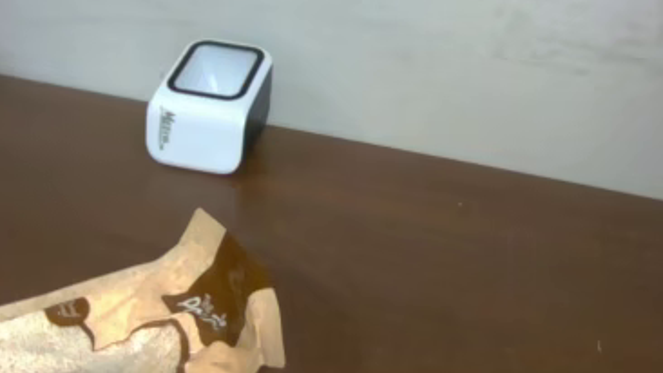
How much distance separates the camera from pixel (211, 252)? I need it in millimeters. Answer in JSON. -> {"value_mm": 382}
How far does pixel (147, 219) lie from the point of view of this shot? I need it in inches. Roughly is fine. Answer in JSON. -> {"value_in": 18}
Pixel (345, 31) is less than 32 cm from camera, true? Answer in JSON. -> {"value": false}
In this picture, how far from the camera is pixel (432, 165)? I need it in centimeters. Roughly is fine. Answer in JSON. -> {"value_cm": 60}
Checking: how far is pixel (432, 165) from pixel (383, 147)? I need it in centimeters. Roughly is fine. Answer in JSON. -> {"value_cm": 6}
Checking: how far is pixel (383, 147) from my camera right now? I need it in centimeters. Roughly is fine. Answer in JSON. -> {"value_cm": 63}
